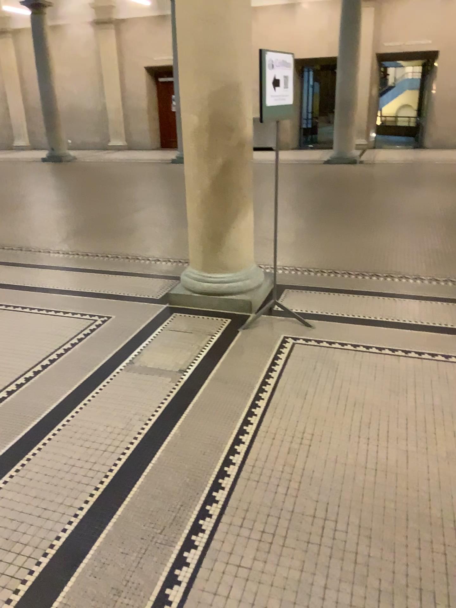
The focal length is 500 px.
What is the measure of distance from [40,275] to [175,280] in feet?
4.44

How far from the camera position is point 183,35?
3.38 metres

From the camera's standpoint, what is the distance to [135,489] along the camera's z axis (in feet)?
7.13

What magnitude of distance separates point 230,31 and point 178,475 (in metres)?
2.89

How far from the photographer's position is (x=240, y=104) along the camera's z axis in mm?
3637

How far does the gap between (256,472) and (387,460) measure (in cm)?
60

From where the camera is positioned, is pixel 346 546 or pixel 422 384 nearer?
pixel 346 546

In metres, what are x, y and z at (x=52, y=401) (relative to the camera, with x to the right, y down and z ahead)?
(-0.98, 0.58, 2.83)

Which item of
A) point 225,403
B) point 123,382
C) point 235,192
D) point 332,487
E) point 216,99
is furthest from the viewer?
point 235,192

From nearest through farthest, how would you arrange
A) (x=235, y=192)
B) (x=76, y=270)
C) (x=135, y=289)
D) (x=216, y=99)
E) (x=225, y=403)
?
(x=225, y=403) < (x=216, y=99) < (x=235, y=192) < (x=135, y=289) < (x=76, y=270)

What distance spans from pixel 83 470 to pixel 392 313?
2511mm

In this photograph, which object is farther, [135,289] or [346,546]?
[135,289]

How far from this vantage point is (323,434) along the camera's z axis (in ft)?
8.16

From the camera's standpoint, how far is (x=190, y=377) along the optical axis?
3.04 metres

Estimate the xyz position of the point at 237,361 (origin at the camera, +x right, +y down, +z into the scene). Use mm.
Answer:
(67, 407, 3213)

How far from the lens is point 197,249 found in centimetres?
399

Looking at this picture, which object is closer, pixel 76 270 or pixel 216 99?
pixel 216 99

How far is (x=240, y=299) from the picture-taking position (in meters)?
4.00

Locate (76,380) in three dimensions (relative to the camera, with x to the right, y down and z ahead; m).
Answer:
(-0.91, 0.50, 3.05)

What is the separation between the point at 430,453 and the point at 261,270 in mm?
2589

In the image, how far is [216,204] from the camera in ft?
12.6

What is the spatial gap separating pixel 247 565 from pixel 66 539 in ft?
2.27

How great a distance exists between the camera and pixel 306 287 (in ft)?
14.3
